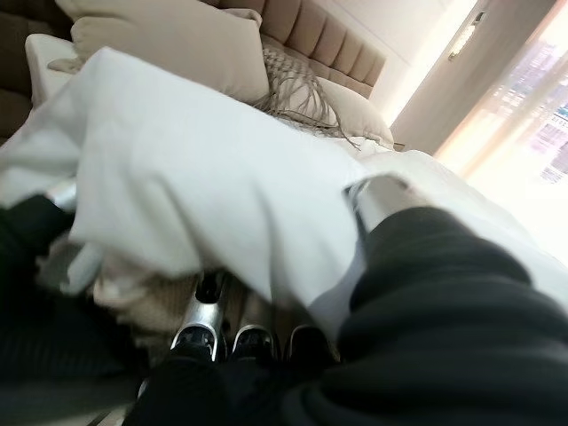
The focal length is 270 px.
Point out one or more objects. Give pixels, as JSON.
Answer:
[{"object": "padded headboard", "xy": [328, 45]}, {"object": "duvet", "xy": [196, 186]}]

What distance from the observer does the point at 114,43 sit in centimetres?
66.0
